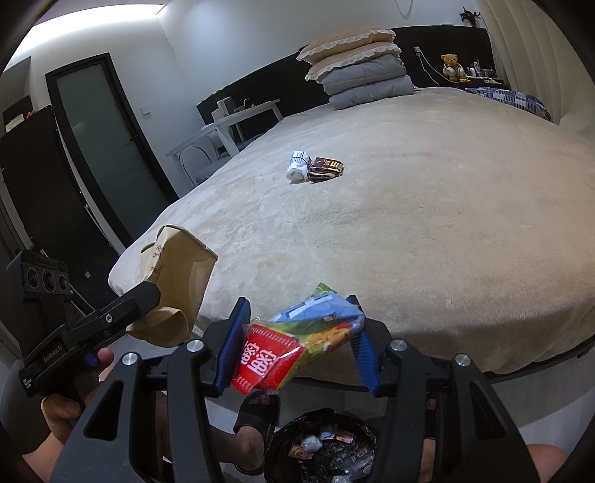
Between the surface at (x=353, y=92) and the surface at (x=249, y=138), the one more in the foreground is the surface at (x=353, y=92).
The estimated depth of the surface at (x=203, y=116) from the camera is 84 in.
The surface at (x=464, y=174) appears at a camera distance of 10 in.
